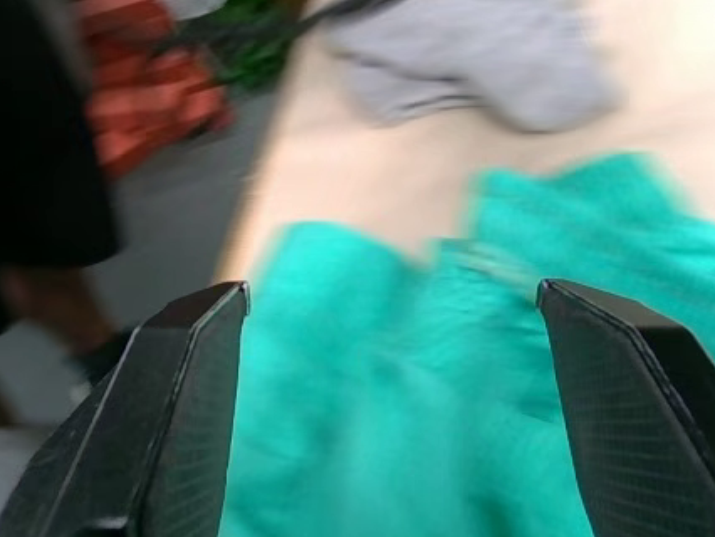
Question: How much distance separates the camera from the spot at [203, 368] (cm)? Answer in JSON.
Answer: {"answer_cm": 7.6}

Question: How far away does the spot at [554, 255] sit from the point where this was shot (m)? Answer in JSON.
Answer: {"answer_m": 0.230}

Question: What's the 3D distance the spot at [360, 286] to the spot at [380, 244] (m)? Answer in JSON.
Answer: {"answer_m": 0.023}

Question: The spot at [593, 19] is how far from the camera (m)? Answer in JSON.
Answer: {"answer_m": 0.368}

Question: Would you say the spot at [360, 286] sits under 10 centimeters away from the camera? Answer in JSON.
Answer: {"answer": false}

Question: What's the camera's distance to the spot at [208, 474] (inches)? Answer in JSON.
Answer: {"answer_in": 3.1}

